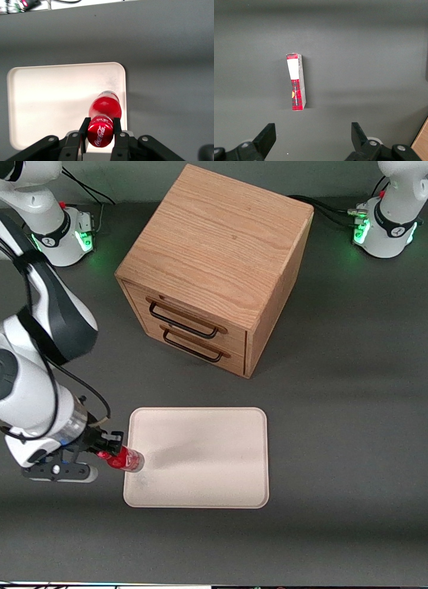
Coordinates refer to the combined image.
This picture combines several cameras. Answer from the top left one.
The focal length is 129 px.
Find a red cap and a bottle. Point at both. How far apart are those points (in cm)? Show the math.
Red cap: at (100, 135), depth ≈ 11.7 cm
Bottle: at (104, 109), depth ≈ 16.6 cm
Offset across the image ≈ 1.4 cm
Depth offset = 16.6 - 11.7 = 4.9 cm
Total distance = √(offset across the image² + depth offset²) = √(1.4² + 4.9²) = 5.1 cm
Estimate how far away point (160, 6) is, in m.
0.37
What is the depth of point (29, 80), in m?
0.41
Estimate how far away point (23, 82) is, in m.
0.42
